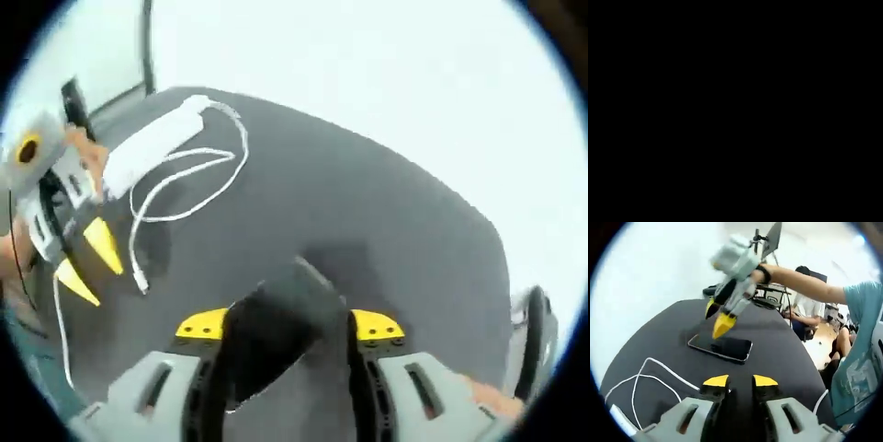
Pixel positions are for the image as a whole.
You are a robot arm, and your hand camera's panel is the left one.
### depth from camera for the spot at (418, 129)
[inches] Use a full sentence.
The spot at (418, 129) sits 12.9in from the camera.

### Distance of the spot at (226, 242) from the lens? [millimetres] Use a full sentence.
The depth of the spot at (226, 242) is 200mm.

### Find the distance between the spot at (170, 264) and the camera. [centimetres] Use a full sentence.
In camera coordinates, the spot at (170, 264) has a depth of 17.4cm.

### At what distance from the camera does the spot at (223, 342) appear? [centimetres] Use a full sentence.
The distance between the lens and the spot at (223, 342) is 6.9cm.

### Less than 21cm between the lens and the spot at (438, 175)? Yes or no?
no

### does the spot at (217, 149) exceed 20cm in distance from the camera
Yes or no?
yes

